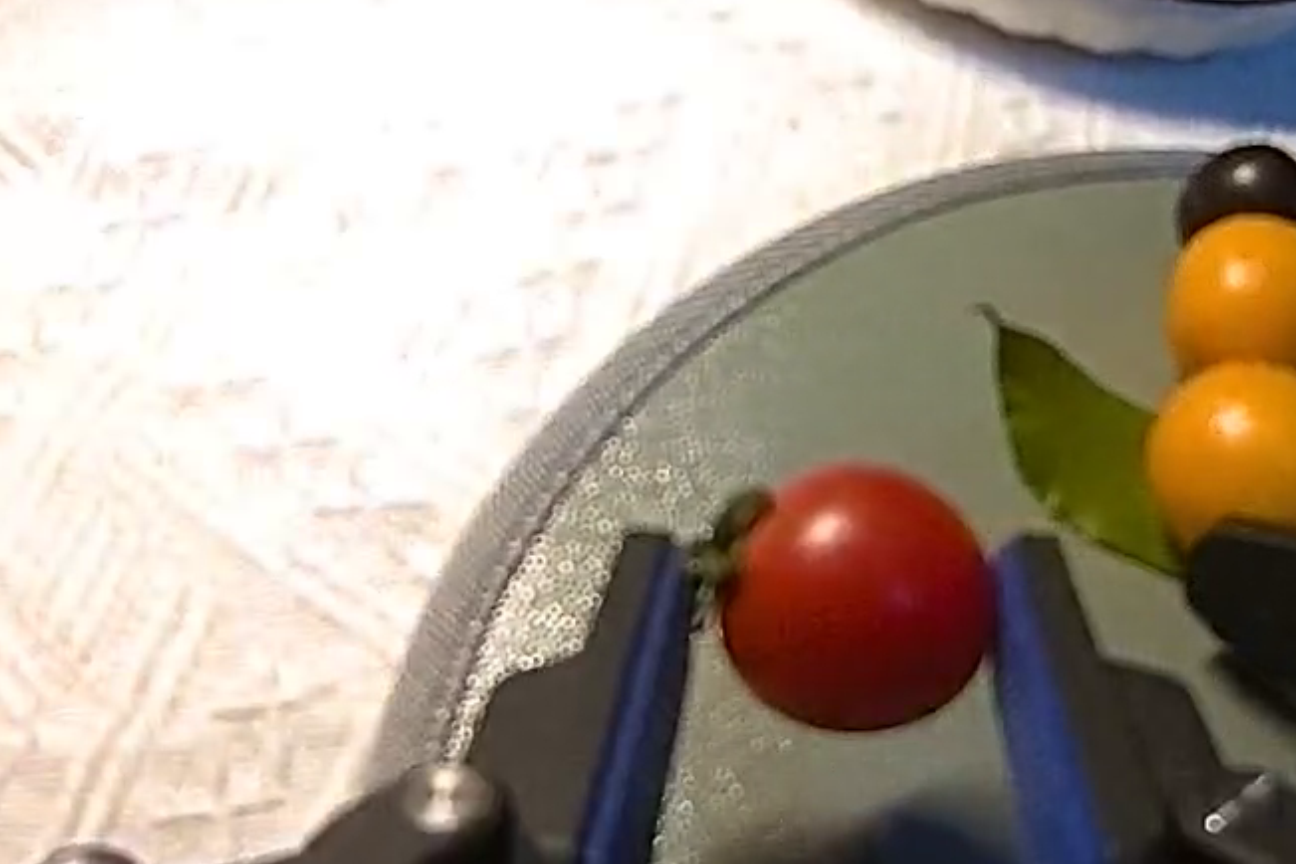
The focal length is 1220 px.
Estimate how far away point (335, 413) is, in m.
0.172
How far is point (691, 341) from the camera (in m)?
0.193
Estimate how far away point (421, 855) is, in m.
0.070
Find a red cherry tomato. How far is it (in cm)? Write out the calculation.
Location: (859, 600)
Edges: (722, 646), (985, 552)
Apparent size = √((985 - 722)² + (646 - 552)²) = 279 px
Real size ≈ 2.7 cm
Depth = focal length · real size / apparent size = 1220 · 2.7 / 279 = 11.8 cm
